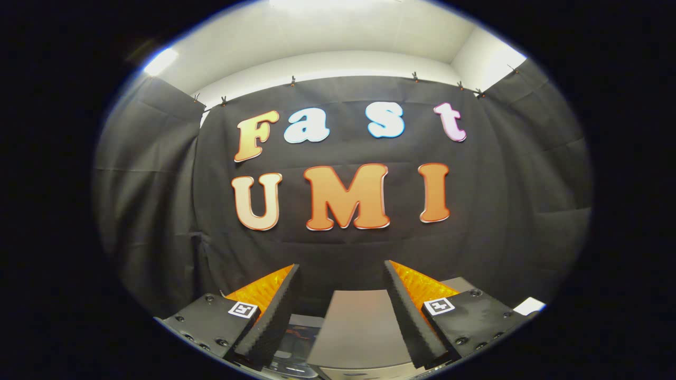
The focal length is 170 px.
Question: The black cloth wall @ x=343, y=248 closer than 0.31 m to the lens? Reply YES or NO.
Answer: NO.

Question: Does the camera see the surface at x=306, y=70 from a shorter distance than the surface at x=472, y=116? Reply YES or NO.
Answer: NO.

Question: Guess how far the surface at x=292, y=170 is from the lens. I need it in meters.
Answer: 0.817

Question: How far does the camera sit from the surface at x=445, y=134? I need it in meters.
Answer: 0.736

Question: The surface at x=203, y=194 is how far from the camera? I need it in meters.
Answer: 0.820

Question: Find the distance between the surface at x=245, y=172 and the camera. I need it in meters.
Answer: 0.852

